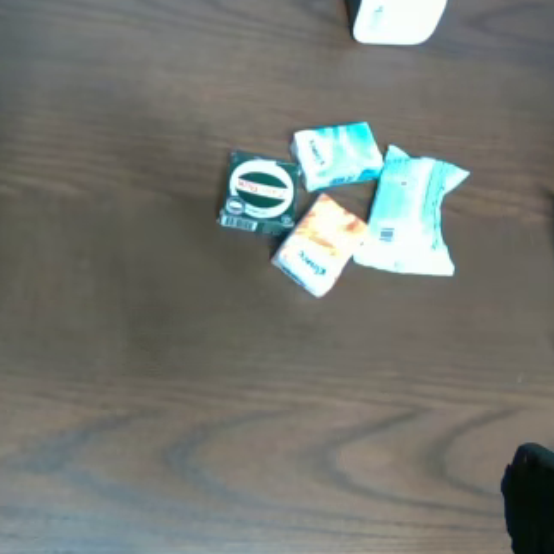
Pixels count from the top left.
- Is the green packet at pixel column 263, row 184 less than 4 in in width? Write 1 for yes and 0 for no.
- 1
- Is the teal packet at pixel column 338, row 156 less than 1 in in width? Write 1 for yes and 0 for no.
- 0
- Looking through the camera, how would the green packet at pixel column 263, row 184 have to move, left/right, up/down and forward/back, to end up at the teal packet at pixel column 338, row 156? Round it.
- right by 3 in / up by 1 in / forward by 1 in
